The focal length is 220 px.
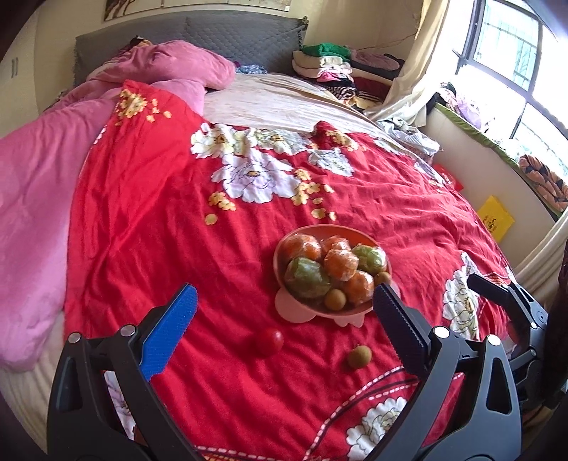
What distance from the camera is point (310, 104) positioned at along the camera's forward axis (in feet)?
2.80

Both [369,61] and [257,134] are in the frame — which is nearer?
[257,134]

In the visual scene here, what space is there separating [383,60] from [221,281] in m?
2.13

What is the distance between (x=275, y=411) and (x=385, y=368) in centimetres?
13.0

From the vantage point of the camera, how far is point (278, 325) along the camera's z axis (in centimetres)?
21.0

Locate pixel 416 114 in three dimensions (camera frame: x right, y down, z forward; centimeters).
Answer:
(114.2, -97.2, 144.3)

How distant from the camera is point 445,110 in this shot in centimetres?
128.7

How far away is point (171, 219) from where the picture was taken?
271mm

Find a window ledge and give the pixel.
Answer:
(500, 152)

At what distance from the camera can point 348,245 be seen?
27.2 cm

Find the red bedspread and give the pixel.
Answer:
(178, 220)

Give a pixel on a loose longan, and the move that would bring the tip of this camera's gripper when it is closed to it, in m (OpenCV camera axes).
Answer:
[359,357], offset (0.079, 0.100, 0.055)

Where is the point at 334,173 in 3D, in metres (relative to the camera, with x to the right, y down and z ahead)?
(0.098, -0.103, 0.404)

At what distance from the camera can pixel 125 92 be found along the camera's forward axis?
264 millimetres

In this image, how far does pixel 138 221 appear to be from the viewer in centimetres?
26.0

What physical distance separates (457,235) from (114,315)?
60.6 centimetres

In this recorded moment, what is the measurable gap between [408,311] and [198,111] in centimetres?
62.8

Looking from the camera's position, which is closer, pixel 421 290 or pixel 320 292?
pixel 320 292

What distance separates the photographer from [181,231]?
10.24 inches

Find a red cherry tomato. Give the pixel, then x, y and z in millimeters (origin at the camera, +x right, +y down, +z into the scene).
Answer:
(267, 341), at (-15, 108, 186)

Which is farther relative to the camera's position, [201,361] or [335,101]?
[335,101]

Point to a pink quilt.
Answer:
(32,199)

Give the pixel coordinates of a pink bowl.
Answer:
[284,309]
